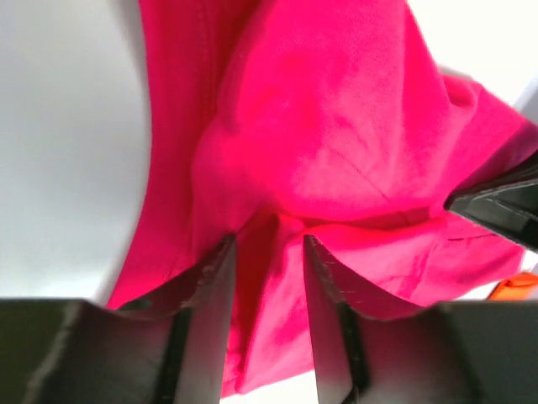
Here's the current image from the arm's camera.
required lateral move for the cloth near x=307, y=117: Right.
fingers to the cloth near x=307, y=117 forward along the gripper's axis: 22 millimeters.
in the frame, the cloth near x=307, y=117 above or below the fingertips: Above.
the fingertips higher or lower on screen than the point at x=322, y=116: Lower.
